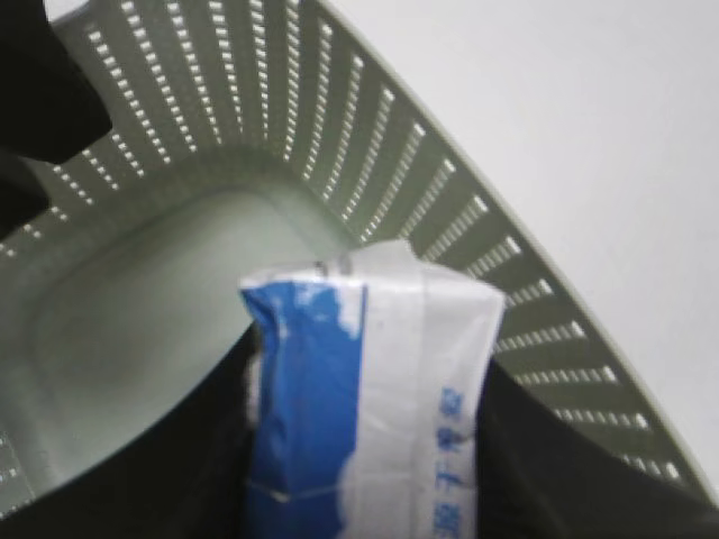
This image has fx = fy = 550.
<question>Check whether the distance from the camera to the basket floor located at (x=146, y=314) is below 17 cm. Return a boolean.</question>
<answer>false</answer>
<question>Where along the depth axis is pixel (x=252, y=177), counting from the camera?</question>
<answer>~26.9 cm</answer>
<question>Give the depth of the carton located at (x=360, y=393) relative to the camera.</question>
<answer>~7.4 cm</answer>
<question>pixel (x=672, y=154) or pixel (x=418, y=408) nearer to camera</question>
<answer>pixel (x=418, y=408)</answer>
<question>the depth at pixel (x=367, y=493)?</question>
<answer>~7.5 cm</answer>
<question>In this picture, how far from the camera is pixel (x=606, y=253)?</question>
<answer>~27.8 cm</answer>
<question>between pixel (x=167, y=500) and pixel (x=533, y=145) which is further from camera</question>
<answer>pixel (x=533, y=145)</answer>
<question>Distance of the carton located at (x=360, y=393) relative to pixel (x=367, y=493)?</question>
<answer>~1.4 cm</answer>
